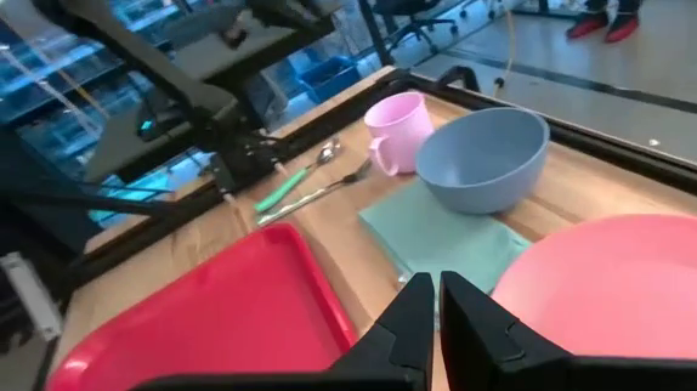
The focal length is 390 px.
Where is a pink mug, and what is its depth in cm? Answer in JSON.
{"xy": [406, 122], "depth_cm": 50.5}
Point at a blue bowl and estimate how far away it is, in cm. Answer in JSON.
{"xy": [481, 157], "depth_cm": 49.7}
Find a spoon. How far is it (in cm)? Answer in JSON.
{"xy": [330, 149], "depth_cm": 70.9}
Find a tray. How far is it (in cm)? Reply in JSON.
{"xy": [249, 316], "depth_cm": 46.5}
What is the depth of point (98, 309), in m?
0.600
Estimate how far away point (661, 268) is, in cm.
32.4
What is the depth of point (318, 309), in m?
0.433
